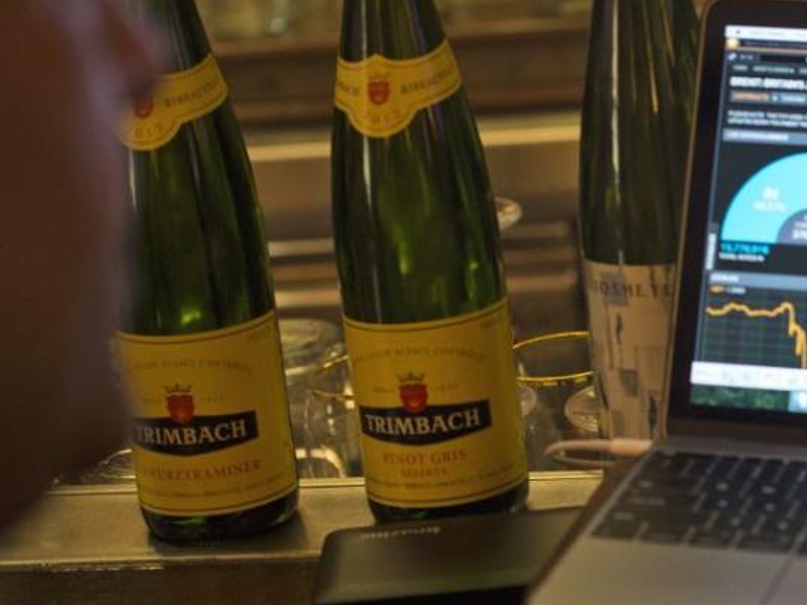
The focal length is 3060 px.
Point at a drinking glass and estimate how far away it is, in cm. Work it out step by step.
Position in the image: (553, 387)
Endpoints: (544, 466), (559, 331)
Size in pixels = √((559 − 544)² + (466 − 331)²) = 136 px
Physical size ≈ 6.3 cm
Distance = focal length × physical size ÷ size in pixels = 3060 × 6.3 ÷ 136 = 141.8 cm
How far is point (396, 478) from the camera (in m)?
1.287
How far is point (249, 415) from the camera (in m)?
1.296
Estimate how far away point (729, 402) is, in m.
1.243
